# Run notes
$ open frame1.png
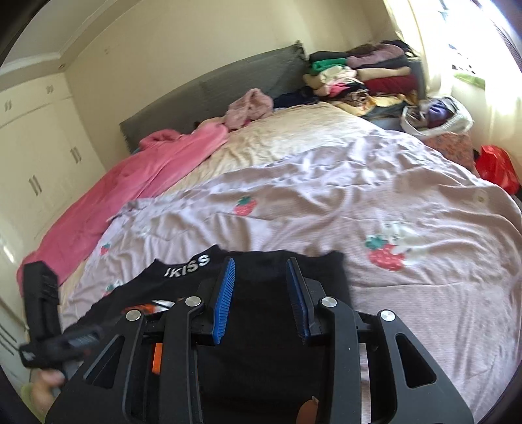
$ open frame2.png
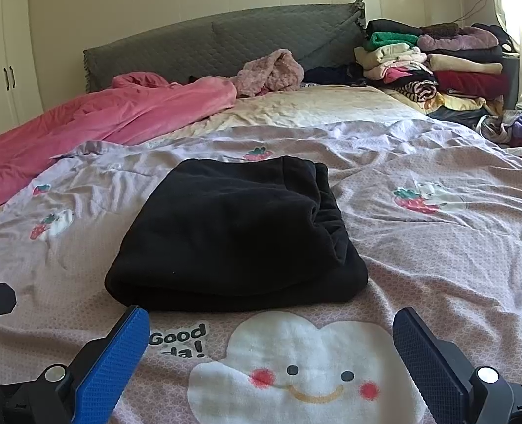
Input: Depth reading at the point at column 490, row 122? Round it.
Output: 121 cm
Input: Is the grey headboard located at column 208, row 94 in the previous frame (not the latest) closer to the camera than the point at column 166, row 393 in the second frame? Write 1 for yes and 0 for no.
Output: 0
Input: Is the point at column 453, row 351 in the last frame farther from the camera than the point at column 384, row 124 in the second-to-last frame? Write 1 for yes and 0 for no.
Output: 0
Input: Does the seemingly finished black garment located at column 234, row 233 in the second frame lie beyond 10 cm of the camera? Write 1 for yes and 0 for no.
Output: 1
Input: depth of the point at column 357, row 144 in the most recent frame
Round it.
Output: 51 cm
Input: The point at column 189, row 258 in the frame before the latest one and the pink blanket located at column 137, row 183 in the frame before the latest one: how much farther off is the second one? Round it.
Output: 44 cm
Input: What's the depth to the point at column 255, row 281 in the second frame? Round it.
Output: 21 cm
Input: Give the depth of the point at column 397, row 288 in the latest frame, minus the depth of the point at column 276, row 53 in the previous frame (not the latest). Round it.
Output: -129 cm
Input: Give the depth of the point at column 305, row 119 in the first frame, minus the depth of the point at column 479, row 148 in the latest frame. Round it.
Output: 60 cm
